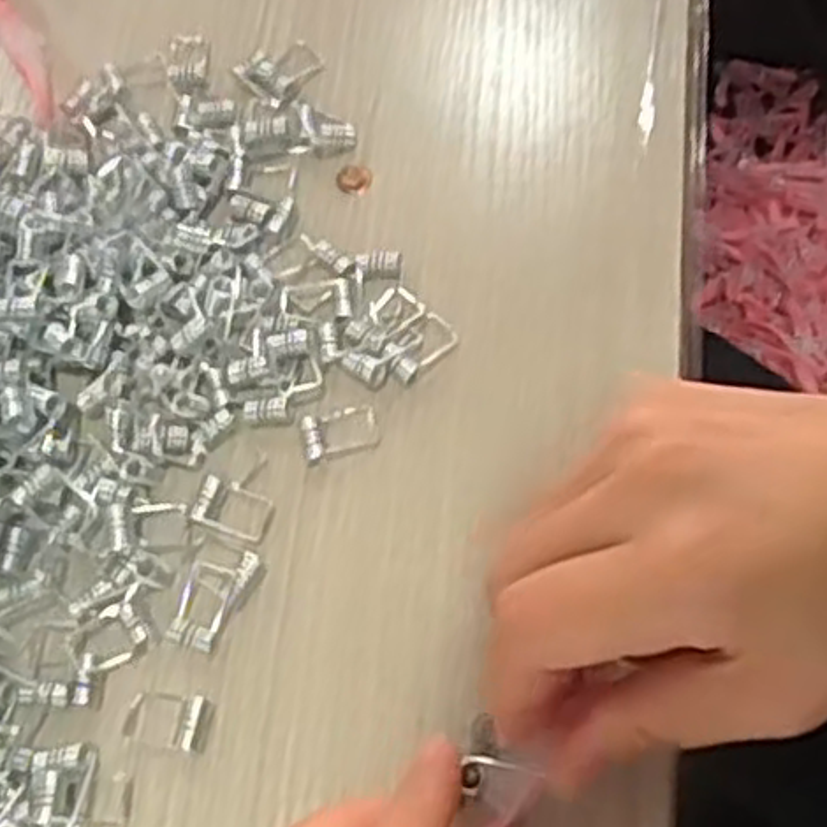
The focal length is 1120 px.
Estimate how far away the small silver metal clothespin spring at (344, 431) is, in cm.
32.7
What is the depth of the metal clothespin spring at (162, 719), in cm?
29.2
